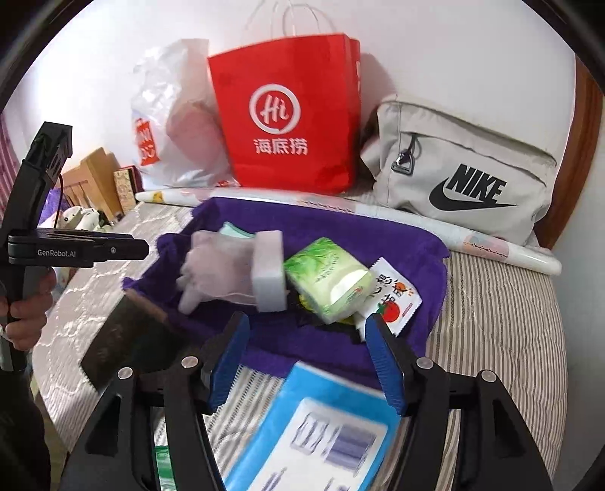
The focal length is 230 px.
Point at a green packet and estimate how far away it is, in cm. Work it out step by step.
Pixel: (331, 278)
Opposite edges: (305, 297), (355, 259)
Size in pixels = √((355 - 305)² + (297 - 259)²) = 63 px
True size ≈ 5.5 cm
Distance = focal length · true size / size in pixels = 230 · 5.5 / 63 = 20.1 cm
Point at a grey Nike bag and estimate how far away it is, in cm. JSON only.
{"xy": [433, 164], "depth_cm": 26.8}
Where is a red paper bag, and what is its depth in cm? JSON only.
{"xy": [288, 101], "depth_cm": 28.8}
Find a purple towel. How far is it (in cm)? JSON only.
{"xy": [278, 343], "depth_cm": 22.3}
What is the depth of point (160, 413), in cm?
16.9
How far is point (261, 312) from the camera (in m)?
0.246
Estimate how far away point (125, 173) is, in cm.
63.4
